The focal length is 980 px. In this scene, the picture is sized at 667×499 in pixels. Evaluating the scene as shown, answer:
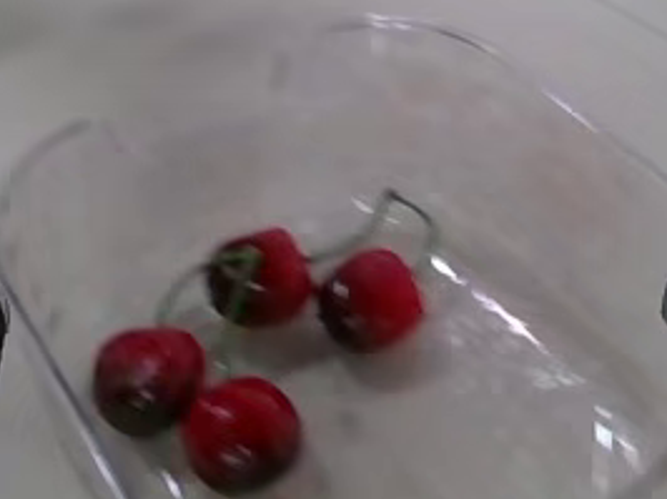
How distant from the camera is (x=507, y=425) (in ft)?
0.901

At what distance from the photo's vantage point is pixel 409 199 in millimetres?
328

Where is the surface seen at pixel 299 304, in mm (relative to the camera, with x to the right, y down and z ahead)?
(-11, 16, 286)

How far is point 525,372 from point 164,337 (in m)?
0.103

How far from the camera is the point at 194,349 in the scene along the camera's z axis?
0.882 feet

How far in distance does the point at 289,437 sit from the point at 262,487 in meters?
0.015

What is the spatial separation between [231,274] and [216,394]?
44 mm

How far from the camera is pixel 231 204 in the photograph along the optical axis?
0.327m

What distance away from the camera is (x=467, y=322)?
29.7 cm

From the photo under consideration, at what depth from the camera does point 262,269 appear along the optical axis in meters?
0.284

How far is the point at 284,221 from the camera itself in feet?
1.058

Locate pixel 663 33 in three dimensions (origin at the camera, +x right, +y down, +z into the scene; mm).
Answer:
(129, -86, 399)

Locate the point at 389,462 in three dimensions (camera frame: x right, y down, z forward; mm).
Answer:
(14, 57, 266)

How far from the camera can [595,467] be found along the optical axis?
0.875 ft

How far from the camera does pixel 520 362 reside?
28.8cm
